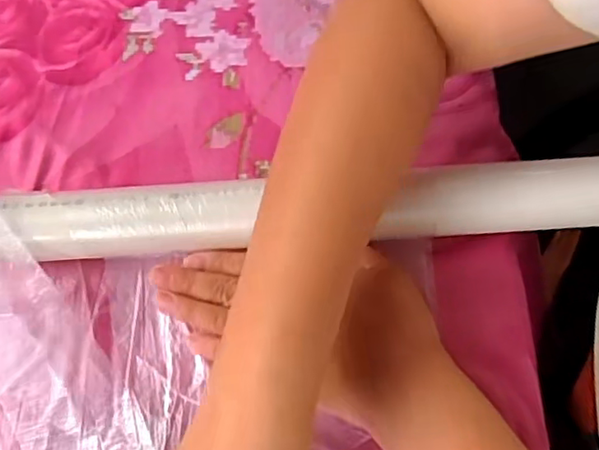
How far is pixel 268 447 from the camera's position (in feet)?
0.759

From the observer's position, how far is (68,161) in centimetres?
37.7

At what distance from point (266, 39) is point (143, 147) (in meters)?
0.113

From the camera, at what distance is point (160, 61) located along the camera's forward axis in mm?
403

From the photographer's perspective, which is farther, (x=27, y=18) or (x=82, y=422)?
(x=27, y=18)

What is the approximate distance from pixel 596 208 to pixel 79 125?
31.3 cm

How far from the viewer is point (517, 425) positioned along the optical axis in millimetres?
330

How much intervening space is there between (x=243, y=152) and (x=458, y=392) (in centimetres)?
18.8

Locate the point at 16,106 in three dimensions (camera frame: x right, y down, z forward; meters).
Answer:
(-0.185, -0.077, 0.390)

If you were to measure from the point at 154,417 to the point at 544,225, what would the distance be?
24.0 centimetres

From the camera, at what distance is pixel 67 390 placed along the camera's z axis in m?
0.330

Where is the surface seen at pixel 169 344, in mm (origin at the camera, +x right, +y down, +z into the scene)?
(-74, 67, 342)

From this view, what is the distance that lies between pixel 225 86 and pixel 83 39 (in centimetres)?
10.6

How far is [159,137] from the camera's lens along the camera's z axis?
0.381 m

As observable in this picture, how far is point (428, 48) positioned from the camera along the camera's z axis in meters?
0.264

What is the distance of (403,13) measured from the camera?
0.263 meters

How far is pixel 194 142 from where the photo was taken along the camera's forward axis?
14.95 inches

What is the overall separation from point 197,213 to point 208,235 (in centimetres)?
1.4

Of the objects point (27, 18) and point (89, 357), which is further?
point (27, 18)

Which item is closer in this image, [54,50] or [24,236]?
[24,236]

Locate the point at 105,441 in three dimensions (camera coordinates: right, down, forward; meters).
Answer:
(-0.104, 0.115, 0.324)
